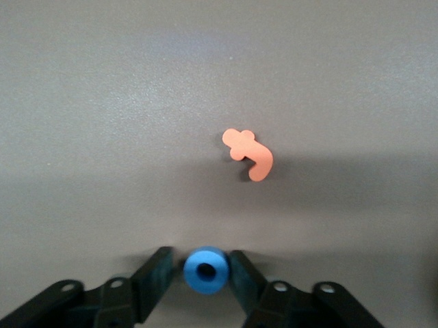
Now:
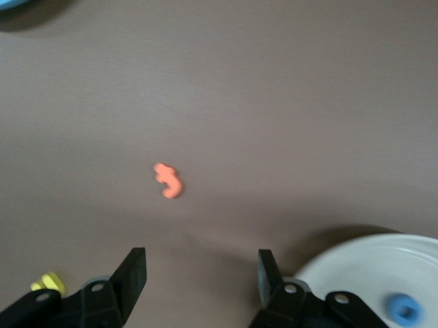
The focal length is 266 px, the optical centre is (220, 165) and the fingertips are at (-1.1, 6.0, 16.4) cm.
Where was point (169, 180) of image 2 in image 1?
[251, 152]
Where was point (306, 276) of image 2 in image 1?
out of view
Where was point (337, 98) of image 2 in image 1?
out of view
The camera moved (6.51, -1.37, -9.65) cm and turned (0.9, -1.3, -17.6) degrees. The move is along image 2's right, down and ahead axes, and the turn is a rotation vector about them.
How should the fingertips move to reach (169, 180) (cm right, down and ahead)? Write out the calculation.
Same point in image 1: (251, 152)
Lens distortion: small
Without the rotation = (251, 152) rotated by (-0.9, 1.3, 17.6) degrees = (259, 167)
Disparity in x = 259 - 169 = 90 px
Pixels from centre = 259 - 220 = 39 px
Depth = (focal length · move right - pixels from centre · move ahead) / disparity = (266 · 6.51 - 39 · (-9.65)) / 90 = (1731.66 - (-376.35)) / 90 = 2108.01 / 90 = 23.4 cm
Right of the camera = (x - centre x) · depth / focal length = (169 - 220) · 23.4 / 266 = -4.5 cm
Down from the camera = (y - centre y) · depth / focal length = (180 - 165) · 23.4 / 266 = 1.3 cm
Offset = (right, down, depth) - fingertips = (-4.5, 1.3, 23.4) - (-1.1, 6.0, 16.4) = (-3.4, -4.7, 7.0) cm
Between the fingers? no
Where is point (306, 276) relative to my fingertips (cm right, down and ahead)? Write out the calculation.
Same point in image 1: out of view, so can't triangulate
Depth by eye ≈ 21.3 cm
Right of the camera ≈ 7.0 cm
Down from the camera ≈ 9.0 cm
Offset = (right, down, depth) - fingertips = (7.0, 9.0, 21.3) - (-1.1, 6.0, 16.4) = (8.1, 3.0, 4.9) cm
Between the fingers? no
